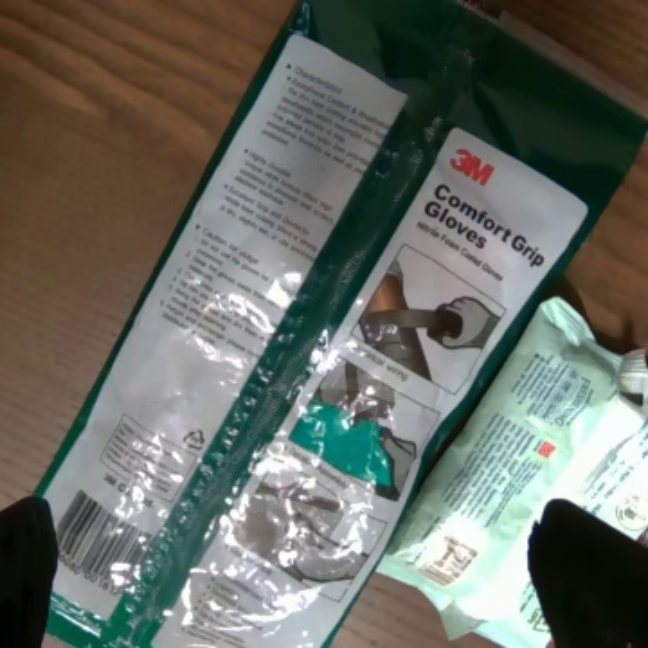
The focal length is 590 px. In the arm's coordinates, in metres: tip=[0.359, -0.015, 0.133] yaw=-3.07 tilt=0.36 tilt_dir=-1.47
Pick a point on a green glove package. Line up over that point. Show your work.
Green glove package: pixel (418, 168)
Going straight down, the gripper lands at: (289, 380)
Error right in the image ≈ 0.046 m
Error up in the image ≈ 0.080 m
Image right, in the arm's axes = (cos(yaw), sin(yaw)) = (cos(-3.07), sin(-3.07)) = (-0.997, -0.072)
Image up, in the arm's axes = (-sin(yaw), cos(yaw)) = (0.072, -0.997)
Move = error right * image right + error up * image up = 0.046 * (-0.997, -0.072) + 0.080 * (0.072, -0.997) = (-0.040, -0.083) m
Target = tip + move = (0.359, -0.015) + (-0.040, -0.083) = (0.319, -0.098) m
Distance to move = sqrt((-0.040)^2 + (-0.083)^2) = 0.092 m
Lined up before the move (within 0.02 m)? 0.092 >= 0.02, so no
